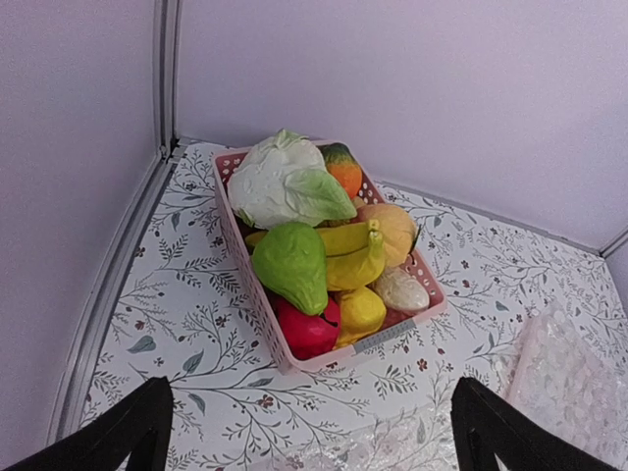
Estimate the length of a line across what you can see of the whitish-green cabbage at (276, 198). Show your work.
True size ≈ 10.8 cm
Opposite edges: (242, 220), (326, 167)
Size in the image = sqrt((326 - 242)^2 + (220 - 167)^2) = 99 px
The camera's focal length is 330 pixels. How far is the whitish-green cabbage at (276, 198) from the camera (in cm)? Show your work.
Distance from the camera = focal length * true size / size in the image = 330 * 10.8 / 99 = 36.0 cm
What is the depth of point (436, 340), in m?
0.431
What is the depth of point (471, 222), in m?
0.610
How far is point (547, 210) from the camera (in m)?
0.649
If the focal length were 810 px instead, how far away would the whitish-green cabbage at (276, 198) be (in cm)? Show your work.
Distance from the camera = focal length * true size / size in the image = 810 * 10.8 / 99 = 88.4 cm
